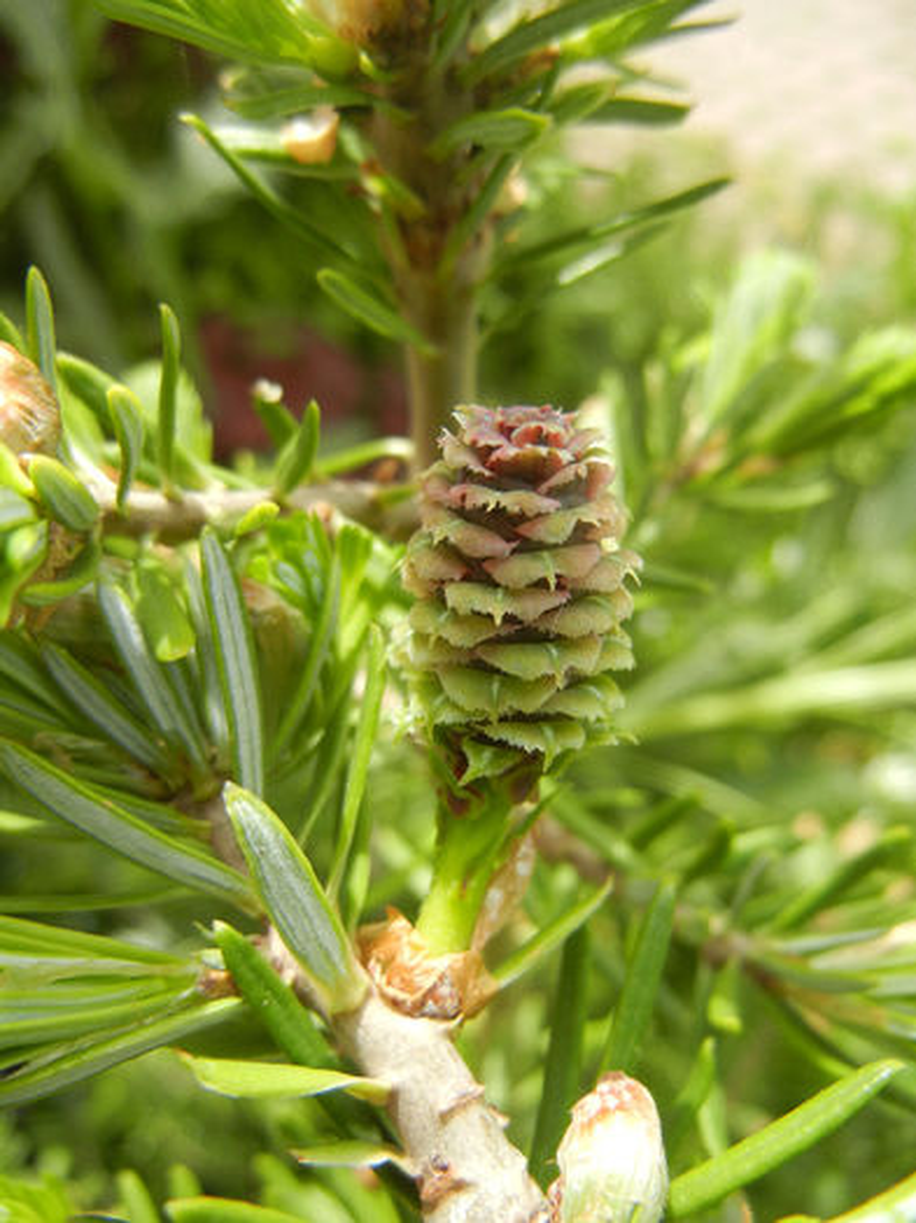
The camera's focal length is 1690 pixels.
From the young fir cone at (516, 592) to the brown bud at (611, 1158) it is 3.8 centimeters.
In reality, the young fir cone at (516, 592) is 1.6 centimeters wide.
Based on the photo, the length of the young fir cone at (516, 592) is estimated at 2.7 centimeters.
